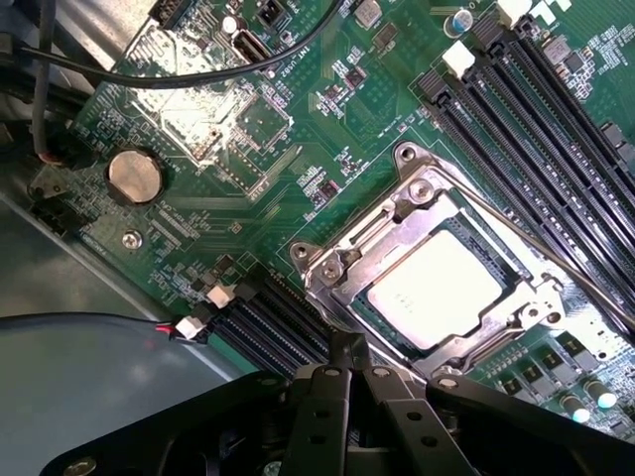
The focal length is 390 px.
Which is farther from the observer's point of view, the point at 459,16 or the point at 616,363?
the point at 616,363

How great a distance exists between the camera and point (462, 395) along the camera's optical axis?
0.321ft

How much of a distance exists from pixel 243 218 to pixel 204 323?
4.4cm

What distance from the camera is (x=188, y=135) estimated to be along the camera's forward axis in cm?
14.5

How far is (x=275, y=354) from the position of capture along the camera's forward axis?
0.564 feet

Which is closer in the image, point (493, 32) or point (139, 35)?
point (493, 32)

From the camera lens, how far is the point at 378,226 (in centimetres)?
14.7

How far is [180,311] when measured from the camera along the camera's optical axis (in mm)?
172

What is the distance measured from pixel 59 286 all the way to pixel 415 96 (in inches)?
6.23

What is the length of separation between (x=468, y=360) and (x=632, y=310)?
0.227 feet

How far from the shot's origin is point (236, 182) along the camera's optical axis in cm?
15.1

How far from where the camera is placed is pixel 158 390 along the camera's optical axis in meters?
0.168

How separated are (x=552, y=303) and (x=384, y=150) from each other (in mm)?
94

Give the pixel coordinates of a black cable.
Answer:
(149,80)

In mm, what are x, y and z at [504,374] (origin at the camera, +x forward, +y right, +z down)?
(175, 85, 59)

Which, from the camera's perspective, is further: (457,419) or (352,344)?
(352,344)

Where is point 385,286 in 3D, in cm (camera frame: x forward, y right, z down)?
(15.4, 2.7, 1.7)

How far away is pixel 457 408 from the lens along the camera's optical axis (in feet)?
0.319
